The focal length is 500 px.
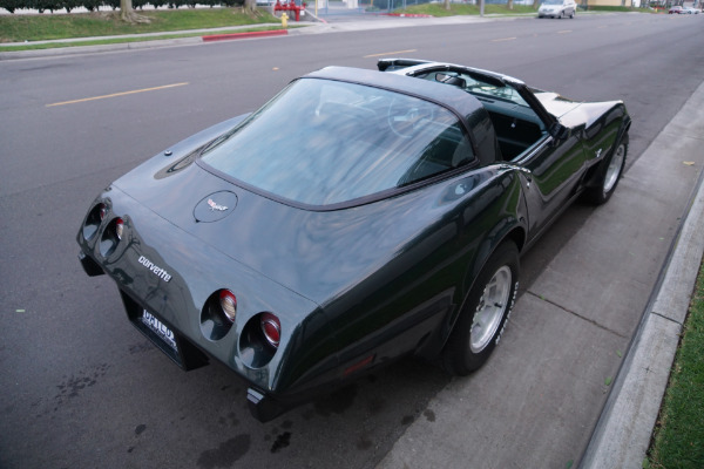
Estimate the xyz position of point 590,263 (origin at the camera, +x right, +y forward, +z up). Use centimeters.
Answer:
(190, 397, -23)

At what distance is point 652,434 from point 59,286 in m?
3.55

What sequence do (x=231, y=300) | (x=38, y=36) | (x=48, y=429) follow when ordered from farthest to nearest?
(x=38, y=36) > (x=48, y=429) > (x=231, y=300)

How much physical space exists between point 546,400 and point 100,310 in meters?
2.68

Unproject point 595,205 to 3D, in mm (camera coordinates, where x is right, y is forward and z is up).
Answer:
(2377, 4879, 281)

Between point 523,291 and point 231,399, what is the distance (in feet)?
7.02

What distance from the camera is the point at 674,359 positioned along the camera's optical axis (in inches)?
108

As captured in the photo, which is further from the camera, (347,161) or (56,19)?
(56,19)

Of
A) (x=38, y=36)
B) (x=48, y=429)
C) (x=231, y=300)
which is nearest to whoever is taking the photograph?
(x=231, y=300)

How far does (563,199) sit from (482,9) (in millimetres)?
33139

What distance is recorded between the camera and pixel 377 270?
1955 mm

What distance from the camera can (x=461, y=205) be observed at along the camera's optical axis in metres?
2.32

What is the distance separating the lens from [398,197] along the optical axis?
2309mm

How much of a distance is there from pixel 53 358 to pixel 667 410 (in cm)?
318

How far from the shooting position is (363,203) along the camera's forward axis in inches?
89.2

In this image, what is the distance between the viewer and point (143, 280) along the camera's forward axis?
2.13 metres

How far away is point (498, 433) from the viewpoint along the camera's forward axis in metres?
2.43

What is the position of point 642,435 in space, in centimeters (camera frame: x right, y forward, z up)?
(132, 228, -92)

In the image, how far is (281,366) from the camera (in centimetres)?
173

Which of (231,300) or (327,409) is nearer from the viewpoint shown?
(231,300)

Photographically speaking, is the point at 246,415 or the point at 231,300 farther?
the point at 246,415

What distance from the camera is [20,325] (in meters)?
2.96

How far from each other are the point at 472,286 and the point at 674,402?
1159mm
